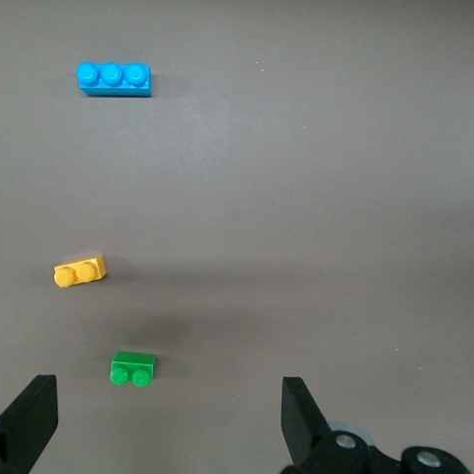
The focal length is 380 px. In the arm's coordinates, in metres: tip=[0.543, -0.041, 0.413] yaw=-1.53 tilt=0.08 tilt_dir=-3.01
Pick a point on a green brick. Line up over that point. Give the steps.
Green brick: pixel (134, 367)
Going straight down, the gripper lands at: (186, 236)
Error right in the image ≈ -0.081 m
Error up in the image ≈ -0.187 m
Image right, in the arm's axes = (cos(yaw), sin(yaw)) = (cos(-1.53), sin(-1.53)) = (0.041, -0.999)
Image up, in the arm's axes = (-sin(yaw), cos(yaw)) = (0.999, 0.041)
Move = error right * image right + error up * image up = -0.081 * (0.041, -0.999) + (-0.187) * (0.999, 0.041) = (-0.190, 0.073) m
New position = tip + move = (0.543, -0.041) + (-0.190, 0.073) = (0.353, 0.032) m
Distance to move = sqrt((-0.190)^2 + 0.073^2) = 0.204 m
Already lined up (within 0.02 m)? 0.204 >= 0.02, so no
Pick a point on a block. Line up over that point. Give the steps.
Block: pixel (112, 78)
Going straight down, the gripper lands at: (186, 236)
Error right in the image ≈ -0.091 m
Error up in the image ≈ 0.220 m
Image right, in the arm's axes = (cos(yaw), sin(yaw)) = (cos(-1.53), sin(-1.53)) = (0.041, -0.999)
Image up, in the arm's axes = (-sin(yaw), cos(yaw)) = (0.999, 0.041)
Move = error right * image right + error up * image up = -0.091 * (0.041, -0.999) + 0.220 * (0.999, 0.041) = (0.216, 0.100) m
New position = tip + move = (0.543, -0.041) + (0.216, 0.100) = (0.759, 0.059) m
Distance to move = sqrt(0.216^2 + 0.100^2) = 0.238 m
Already lined up (within 0.02 m)? 0.238 >= 0.02, so no
